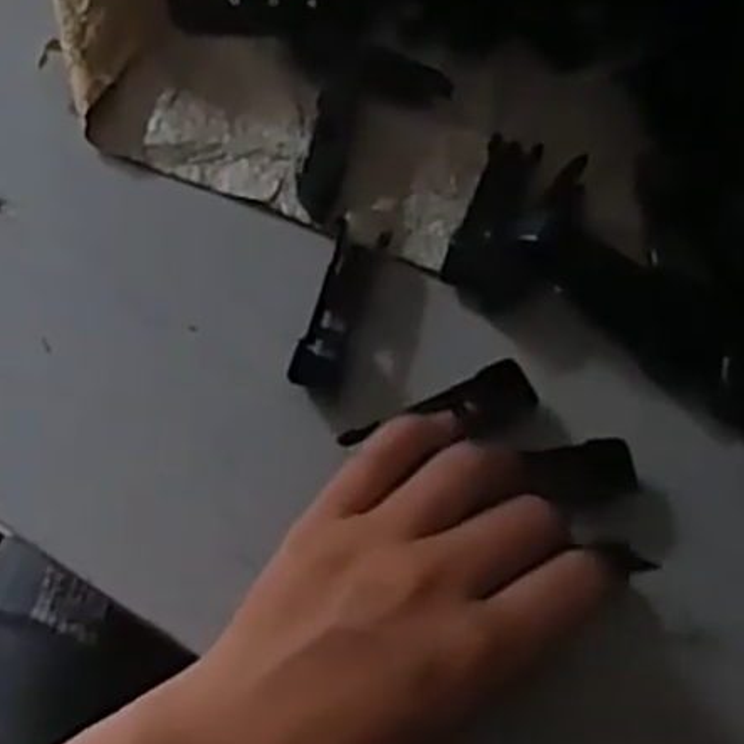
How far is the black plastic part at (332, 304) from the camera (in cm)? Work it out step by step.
Edge pixels: (362, 244), (308, 395)
True size ≈ 5.7 cm
Size in the image = √((362 − 308)² + (395 − 244)²) = 160 px
Focal length ≈ 1110 px
Distance = focal length × true size ÷ size in the image = 1110 × 5.7 ÷ 160 = 39.5 cm
